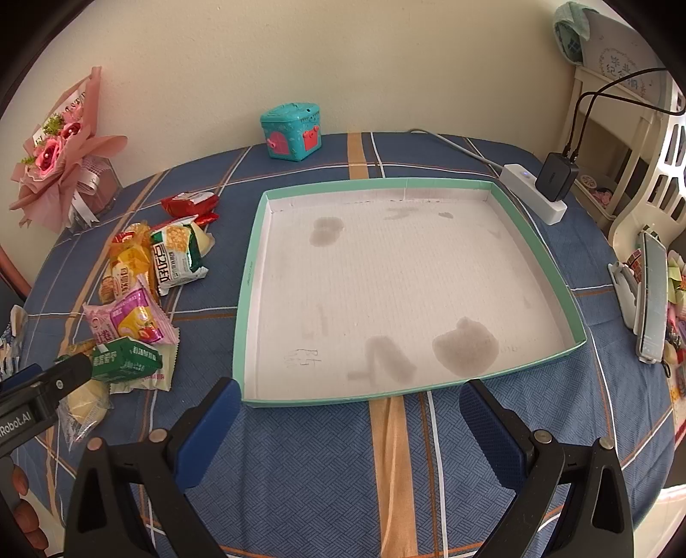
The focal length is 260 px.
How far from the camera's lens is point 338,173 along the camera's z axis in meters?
0.337

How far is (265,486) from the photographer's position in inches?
5.77

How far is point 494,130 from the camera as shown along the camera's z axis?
41.5cm

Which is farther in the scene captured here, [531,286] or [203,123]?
[203,123]

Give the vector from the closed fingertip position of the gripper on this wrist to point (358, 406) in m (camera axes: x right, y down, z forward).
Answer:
(0.006, 0.039, 0.051)

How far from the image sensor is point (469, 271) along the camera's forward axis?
0.239 metres

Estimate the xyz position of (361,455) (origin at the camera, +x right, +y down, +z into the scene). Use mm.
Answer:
(10, 106, 160)

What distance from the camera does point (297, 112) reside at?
0.314 metres

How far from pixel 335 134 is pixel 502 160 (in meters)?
0.328

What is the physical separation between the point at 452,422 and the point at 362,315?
0.369 ft

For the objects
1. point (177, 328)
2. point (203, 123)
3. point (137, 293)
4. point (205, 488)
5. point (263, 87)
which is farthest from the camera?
point (203, 123)

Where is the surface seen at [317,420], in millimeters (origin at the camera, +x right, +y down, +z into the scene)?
(-22, 85, 175)

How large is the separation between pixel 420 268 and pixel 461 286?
0.138 feet

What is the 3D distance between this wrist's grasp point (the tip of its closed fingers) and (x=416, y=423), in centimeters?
8.1

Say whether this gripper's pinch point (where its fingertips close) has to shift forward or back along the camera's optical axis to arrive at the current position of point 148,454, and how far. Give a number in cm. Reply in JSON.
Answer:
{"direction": "back", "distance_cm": 7.9}

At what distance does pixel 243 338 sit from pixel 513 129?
2.115 ft

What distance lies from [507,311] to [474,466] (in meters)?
0.140

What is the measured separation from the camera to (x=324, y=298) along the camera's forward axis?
0.229m

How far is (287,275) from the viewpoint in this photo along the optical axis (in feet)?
0.803

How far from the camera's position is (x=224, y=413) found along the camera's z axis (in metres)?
0.086

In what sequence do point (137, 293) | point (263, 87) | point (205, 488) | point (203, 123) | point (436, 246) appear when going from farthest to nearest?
point (203, 123) → point (263, 87) → point (436, 246) → point (137, 293) → point (205, 488)

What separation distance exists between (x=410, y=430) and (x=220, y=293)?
0.688 ft

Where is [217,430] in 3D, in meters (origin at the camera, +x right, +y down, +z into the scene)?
(-0.047, 0.046, 0.079)

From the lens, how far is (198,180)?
0.374 meters

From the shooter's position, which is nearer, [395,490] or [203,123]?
[395,490]

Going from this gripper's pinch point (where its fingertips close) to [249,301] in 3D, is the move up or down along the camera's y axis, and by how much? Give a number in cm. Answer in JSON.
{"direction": "up", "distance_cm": 3.7}

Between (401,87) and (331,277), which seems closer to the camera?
(331,277)
